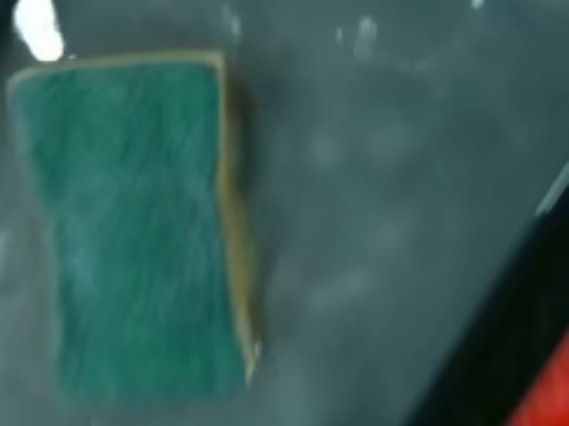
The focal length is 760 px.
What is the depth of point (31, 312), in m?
0.232
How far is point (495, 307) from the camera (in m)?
0.233
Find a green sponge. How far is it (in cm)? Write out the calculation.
Pixel: (125, 125)
Edge pixels: (115, 59), (154, 401)
Size in pixels = sqrt((154 - 115)^2 + (401 - 59)^2) = 344 px
Actual size: about 9.2 cm
Distance from the camera = focal length * actual size / size in pixels = 760 * 9.2 / 344 = 20.3 cm
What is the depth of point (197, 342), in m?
0.206
